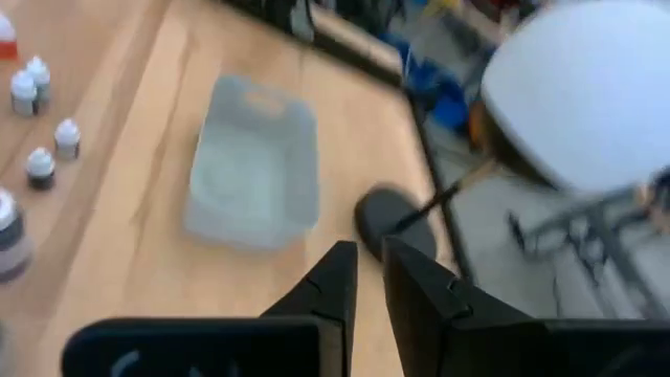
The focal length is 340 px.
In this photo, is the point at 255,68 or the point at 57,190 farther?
the point at 255,68

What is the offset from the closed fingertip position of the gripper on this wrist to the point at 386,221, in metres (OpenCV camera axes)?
(0.066, 0.029, 0.410)

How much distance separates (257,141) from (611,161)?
41.1cm

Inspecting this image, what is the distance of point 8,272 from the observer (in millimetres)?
267

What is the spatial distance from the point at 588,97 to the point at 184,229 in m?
0.403

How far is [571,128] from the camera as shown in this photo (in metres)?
0.297

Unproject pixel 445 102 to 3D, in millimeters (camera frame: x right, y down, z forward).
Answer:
(896, -726, 2793)

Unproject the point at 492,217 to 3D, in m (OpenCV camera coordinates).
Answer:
(1.186, 0.205, 2.576)

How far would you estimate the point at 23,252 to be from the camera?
252mm

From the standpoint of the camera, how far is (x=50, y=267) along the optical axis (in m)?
0.283

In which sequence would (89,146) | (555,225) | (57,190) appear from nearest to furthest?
(57,190), (89,146), (555,225)

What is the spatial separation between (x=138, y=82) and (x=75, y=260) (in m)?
0.240

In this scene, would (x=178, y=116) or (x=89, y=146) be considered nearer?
(x=89, y=146)

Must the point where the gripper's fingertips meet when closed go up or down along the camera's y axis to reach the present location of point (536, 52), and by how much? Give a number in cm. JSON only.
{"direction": "up", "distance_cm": 14.2}

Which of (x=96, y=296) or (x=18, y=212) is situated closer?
(x=18, y=212)

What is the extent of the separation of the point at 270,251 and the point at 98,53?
0.324m

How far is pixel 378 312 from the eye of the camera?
1.492ft

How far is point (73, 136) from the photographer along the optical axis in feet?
1.043

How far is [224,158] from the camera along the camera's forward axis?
0.441 m

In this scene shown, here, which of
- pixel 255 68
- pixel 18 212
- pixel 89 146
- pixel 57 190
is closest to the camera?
pixel 18 212

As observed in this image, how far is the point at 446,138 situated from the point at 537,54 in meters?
2.642

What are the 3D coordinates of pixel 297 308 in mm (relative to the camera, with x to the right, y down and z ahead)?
(-7, 22, 62)

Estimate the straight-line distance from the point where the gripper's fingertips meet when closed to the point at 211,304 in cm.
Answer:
28.5

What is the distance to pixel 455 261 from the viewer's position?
0.604 metres

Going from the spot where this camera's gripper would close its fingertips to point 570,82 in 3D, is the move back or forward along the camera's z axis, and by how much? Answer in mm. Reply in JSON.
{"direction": "forward", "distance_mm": 177}

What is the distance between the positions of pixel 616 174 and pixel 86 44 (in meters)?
0.606

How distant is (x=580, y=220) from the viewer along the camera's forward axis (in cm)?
273.7
